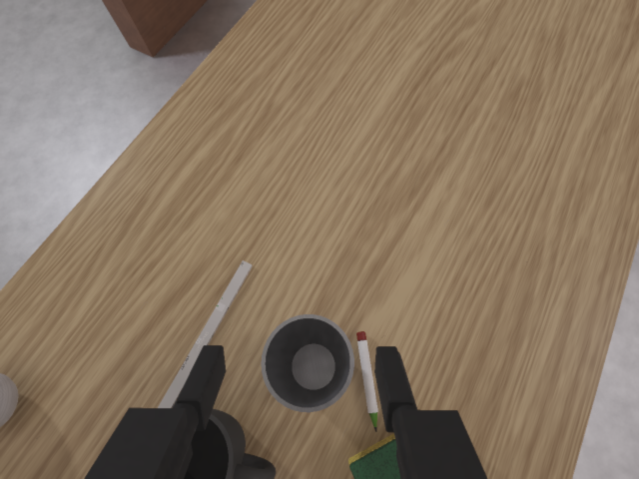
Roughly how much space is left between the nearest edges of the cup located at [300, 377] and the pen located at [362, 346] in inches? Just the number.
0.8
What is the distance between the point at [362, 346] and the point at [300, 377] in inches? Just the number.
2.6
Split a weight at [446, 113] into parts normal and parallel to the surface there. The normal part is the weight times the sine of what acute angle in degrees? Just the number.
90
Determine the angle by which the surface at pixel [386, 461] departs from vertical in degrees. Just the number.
90
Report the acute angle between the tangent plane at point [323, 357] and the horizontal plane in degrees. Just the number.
0
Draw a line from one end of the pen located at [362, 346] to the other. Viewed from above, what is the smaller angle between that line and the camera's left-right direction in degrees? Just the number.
83
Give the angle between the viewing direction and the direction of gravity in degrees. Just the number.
22
